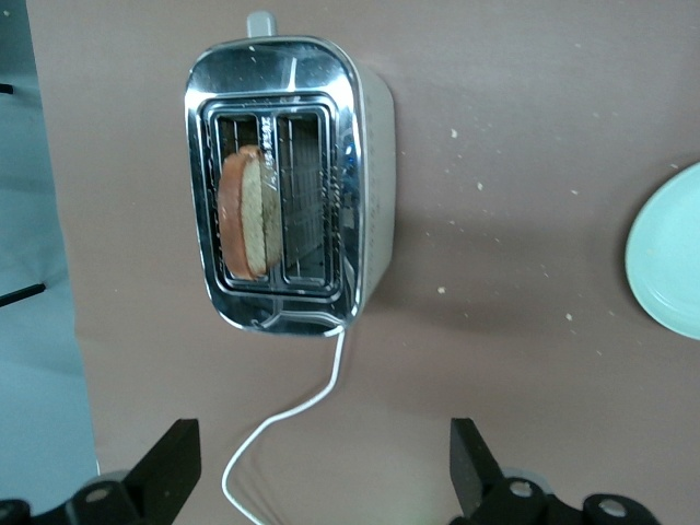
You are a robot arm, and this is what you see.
Figure out the three-component gripper-frame offset to the blue plate at column 662, row 257. (Unit: m)

right: 0.339, then up: 0.047, then forward: 0.289

In the left-right direction, how far is the toaster at column 290, row 97 from the fingers (m)?

left: 0.038

Report the distance the toaster at column 290, row 97 lies ahead of the fingertips along the gripper's heading. (Unit: m)

0.173

In the wrist cam view, is the toaster at column 290, row 97 up or down from where the gripper points, and by how much (m)?

up: 0.177

